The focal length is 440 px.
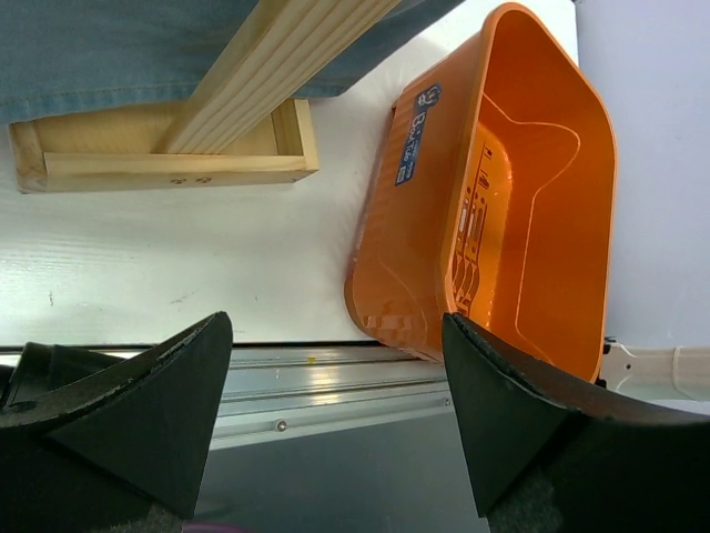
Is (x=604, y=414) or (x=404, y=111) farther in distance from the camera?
(x=404, y=111)

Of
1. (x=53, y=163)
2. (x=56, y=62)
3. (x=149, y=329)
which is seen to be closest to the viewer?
(x=56, y=62)

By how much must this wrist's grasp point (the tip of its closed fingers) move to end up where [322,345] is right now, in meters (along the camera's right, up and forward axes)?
(-0.028, -0.063, 0.323)

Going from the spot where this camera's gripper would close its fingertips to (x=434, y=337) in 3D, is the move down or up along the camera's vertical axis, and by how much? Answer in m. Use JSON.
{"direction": "down", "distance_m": 0.040}

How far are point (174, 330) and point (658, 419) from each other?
0.376 m

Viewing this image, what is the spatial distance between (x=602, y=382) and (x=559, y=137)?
33.2cm

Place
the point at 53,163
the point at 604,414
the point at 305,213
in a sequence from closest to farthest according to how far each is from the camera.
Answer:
1. the point at 604,414
2. the point at 53,163
3. the point at 305,213

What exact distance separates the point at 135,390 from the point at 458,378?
86mm

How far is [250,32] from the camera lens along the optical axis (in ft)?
0.664

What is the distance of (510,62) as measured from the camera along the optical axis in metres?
0.522

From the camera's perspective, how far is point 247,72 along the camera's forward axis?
22.8cm

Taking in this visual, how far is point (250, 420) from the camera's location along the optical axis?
41.1 cm

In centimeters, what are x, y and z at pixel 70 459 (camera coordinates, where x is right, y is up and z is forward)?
(-4.3, -2.8, 6.5)

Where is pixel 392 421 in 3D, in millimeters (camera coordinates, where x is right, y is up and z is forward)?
(47, -178, 517)

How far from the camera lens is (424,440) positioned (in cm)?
54.6

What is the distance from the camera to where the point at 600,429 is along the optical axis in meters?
0.055

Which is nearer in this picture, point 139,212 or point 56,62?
point 56,62

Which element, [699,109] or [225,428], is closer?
[225,428]

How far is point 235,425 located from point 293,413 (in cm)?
6.1

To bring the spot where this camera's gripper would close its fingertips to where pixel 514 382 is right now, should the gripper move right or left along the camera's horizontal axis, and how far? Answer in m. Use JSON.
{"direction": "right", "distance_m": 0.037}

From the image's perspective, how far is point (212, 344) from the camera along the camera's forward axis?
130 millimetres

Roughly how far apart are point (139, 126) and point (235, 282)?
158 millimetres

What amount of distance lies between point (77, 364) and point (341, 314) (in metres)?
0.293

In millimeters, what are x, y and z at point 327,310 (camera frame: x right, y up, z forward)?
(-27, -42, 475)

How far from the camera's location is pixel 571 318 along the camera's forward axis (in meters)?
0.528

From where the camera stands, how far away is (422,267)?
376mm

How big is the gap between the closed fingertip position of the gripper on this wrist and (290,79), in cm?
16.0
